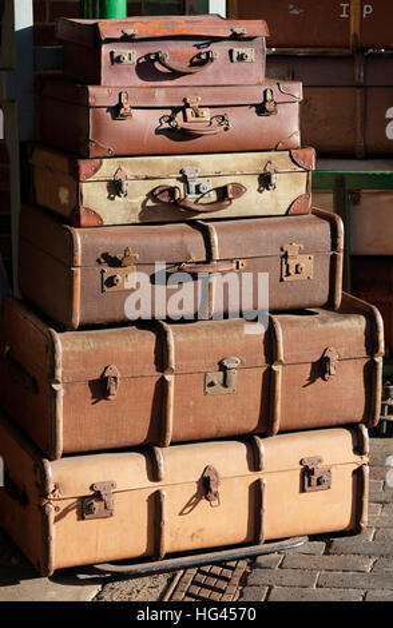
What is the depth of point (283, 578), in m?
5.98
